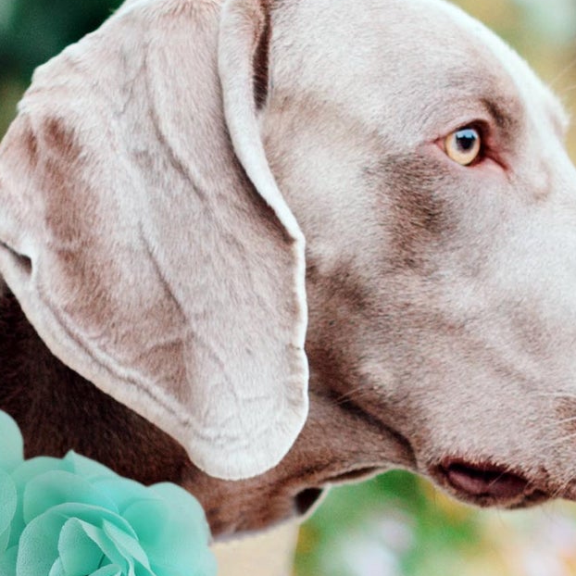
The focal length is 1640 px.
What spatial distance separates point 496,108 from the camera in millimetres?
1838

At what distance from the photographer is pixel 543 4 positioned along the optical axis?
184 inches

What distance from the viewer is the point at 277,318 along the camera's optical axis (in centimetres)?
165

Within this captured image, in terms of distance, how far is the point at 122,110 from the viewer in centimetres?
170

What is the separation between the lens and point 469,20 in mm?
1918

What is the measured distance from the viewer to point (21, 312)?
1785 mm

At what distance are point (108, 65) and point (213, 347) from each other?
1.08 feet

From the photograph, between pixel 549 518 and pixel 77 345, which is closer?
pixel 77 345

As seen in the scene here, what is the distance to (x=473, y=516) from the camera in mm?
4320

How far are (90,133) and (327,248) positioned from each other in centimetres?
28

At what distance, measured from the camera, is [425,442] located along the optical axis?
5.87 ft

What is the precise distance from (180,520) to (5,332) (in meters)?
0.30

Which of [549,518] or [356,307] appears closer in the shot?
[356,307]

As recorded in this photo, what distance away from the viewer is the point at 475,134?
1828mm

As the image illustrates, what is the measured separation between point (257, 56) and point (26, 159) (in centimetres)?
29

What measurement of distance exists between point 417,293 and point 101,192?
0.36 metres

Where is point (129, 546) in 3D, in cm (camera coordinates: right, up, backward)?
(-16, -25, -161)

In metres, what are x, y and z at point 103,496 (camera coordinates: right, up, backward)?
(-0.18, -0.21, -1.64)

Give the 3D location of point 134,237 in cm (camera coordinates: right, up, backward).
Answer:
(-15, 5, -165)

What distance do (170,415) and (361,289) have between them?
274mm
